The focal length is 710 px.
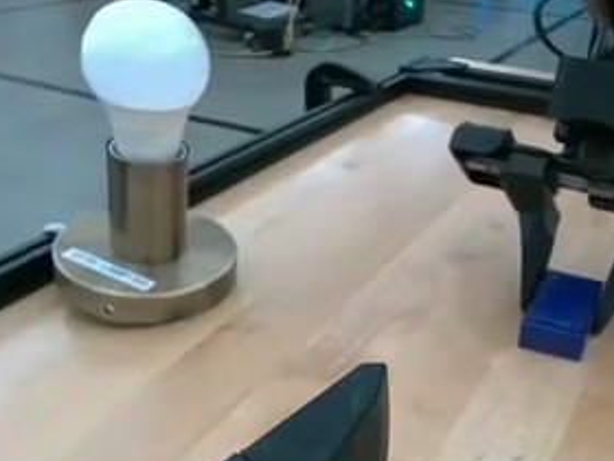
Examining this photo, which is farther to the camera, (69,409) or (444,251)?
(444,251)

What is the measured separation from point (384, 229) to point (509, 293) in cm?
11.2

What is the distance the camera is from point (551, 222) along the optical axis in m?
0.393

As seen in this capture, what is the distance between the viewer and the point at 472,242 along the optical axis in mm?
470

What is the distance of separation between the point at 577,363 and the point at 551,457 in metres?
0.072

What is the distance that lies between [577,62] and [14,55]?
177.12 inches

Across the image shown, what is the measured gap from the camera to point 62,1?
18.369 ft

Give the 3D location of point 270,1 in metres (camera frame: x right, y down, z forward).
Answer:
(-0.212, -1.519, 4.929)

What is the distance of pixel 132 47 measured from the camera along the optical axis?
35.5cm

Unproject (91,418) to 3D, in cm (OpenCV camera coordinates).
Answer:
(-9.4, 8.5, 34.0)

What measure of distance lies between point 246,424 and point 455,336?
4.71 inches

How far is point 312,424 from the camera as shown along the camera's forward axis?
0.083 m

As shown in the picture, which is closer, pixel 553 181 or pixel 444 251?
pixel 553 181

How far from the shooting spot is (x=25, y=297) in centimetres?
43.6

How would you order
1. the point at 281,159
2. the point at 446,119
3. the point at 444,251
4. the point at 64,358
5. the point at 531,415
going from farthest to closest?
1. the point at 446,119
2. the point at 281,159
3. the point at 444,251
4. the point at 64,358
5. the point at 531,415

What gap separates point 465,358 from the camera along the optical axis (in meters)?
0.358

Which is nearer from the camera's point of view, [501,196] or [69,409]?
[69,409]

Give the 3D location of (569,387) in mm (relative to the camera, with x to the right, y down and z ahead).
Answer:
(129, 78, 332)

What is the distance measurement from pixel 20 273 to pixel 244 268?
4.77 inches

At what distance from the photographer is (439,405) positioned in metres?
0.328

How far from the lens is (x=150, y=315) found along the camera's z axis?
0.396 meters

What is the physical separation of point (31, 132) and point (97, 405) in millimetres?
3180

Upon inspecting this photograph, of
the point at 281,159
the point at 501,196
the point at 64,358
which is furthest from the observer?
the point at 281,159
